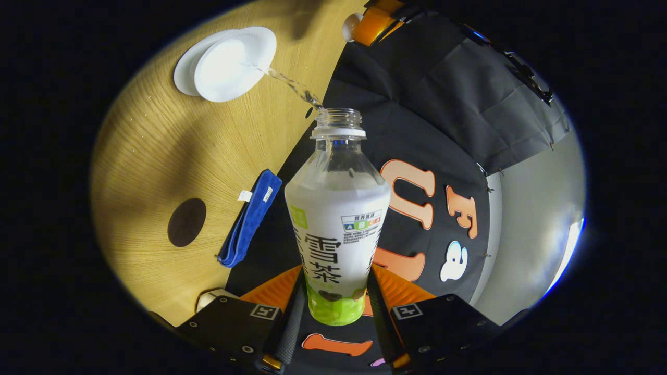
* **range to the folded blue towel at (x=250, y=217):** 38.9 cm
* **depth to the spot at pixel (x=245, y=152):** 27.8 cm
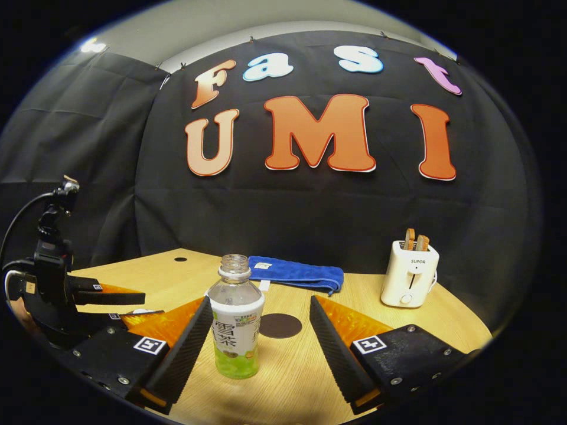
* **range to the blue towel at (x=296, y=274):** 50.0 cm
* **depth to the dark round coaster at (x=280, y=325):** 30.5 cm
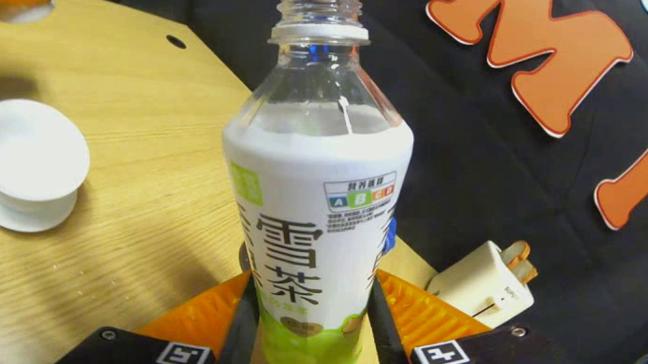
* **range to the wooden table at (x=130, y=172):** 26.1 cm
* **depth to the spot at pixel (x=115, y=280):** 17.8 cm
